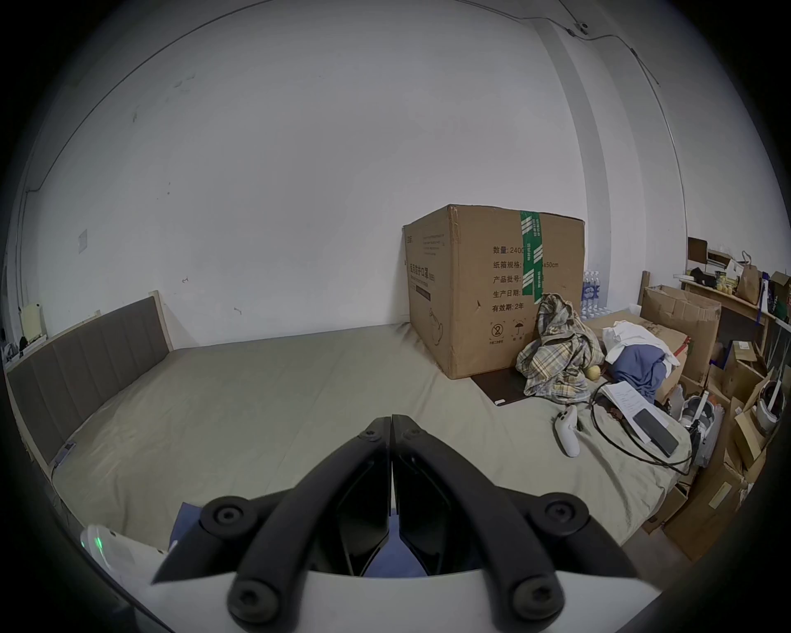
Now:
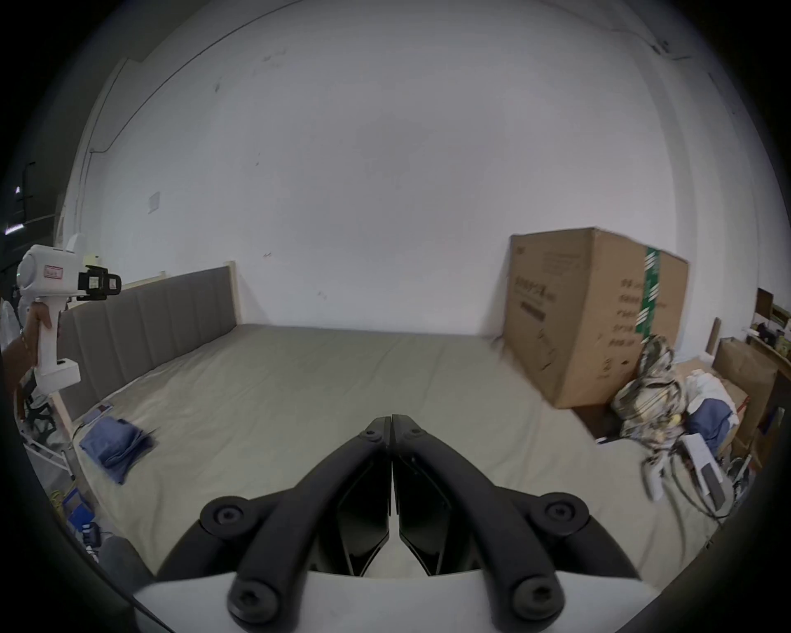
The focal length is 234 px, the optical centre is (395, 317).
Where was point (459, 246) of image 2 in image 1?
[354, 244]
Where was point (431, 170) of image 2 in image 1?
[321, 177]
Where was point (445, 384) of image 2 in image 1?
[345, 373]
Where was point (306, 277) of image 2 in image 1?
[221, 295]
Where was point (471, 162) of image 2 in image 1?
[359, 163]
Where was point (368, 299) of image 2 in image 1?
[279, 307]
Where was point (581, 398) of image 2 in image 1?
[479, 365]
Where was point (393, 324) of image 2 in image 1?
[305, 327]
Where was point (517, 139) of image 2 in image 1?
[404, 134]
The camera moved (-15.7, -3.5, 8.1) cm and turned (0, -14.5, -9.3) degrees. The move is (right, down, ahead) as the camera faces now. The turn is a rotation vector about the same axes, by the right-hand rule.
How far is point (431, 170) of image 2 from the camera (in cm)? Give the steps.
Same point in image 1: (321, 177)
Lens distortion: too large to triangulate
Depth by eye ≈ 93.0 cm
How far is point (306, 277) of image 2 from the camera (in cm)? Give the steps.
Same point in image 1: (221, 295)
Lens distortion: too large to triangulate
Depth by eye ≈ 116.2 cm
